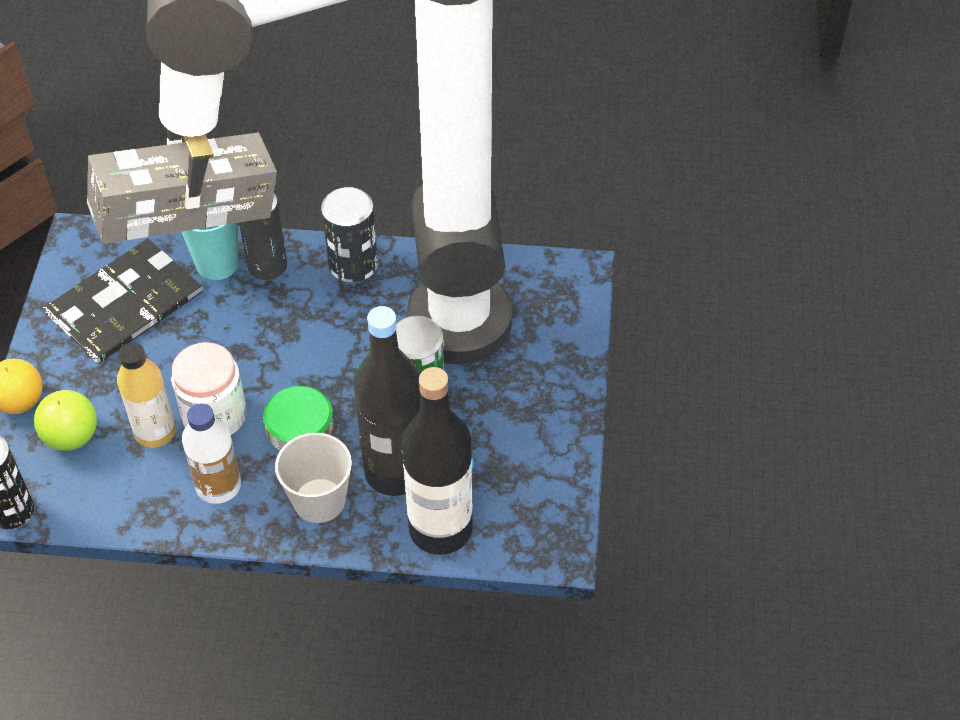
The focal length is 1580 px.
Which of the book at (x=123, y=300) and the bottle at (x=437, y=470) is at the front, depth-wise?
The bottle.
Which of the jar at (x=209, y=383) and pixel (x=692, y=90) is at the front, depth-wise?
The jar at (x=209, y=383).
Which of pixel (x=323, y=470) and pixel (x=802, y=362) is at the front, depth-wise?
Pixel (x=323, y=470).
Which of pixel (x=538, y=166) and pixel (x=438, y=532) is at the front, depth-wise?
Pixel (x=438, y=532).
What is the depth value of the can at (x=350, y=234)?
6.6 feet.
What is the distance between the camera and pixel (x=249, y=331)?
6.7 feet.
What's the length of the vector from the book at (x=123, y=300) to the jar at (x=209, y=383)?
0.9 feet.
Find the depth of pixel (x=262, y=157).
5.9 feet.
